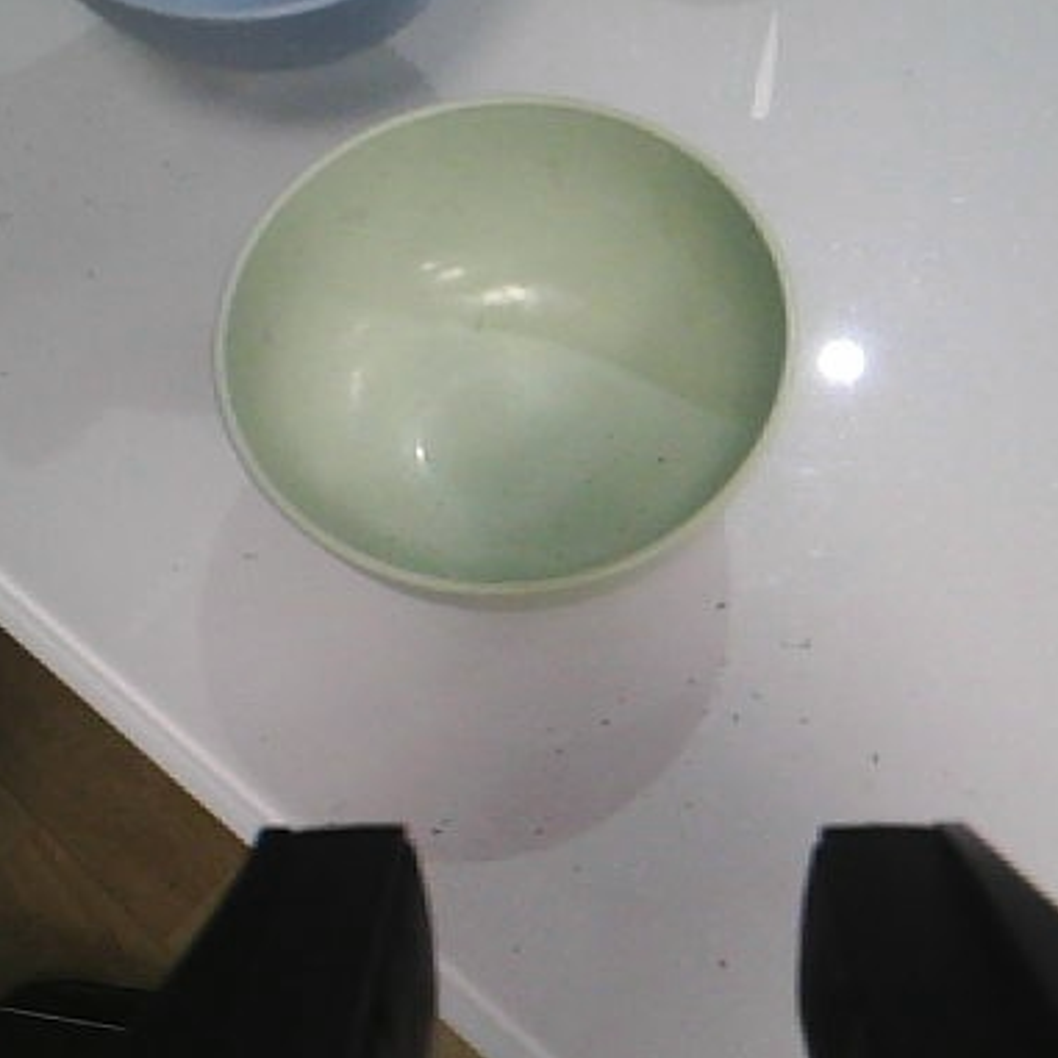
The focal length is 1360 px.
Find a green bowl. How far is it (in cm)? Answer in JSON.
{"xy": [501, 342], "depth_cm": 36.4}
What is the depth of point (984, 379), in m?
0.377
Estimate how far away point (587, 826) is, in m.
0.328
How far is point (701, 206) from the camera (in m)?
0.330
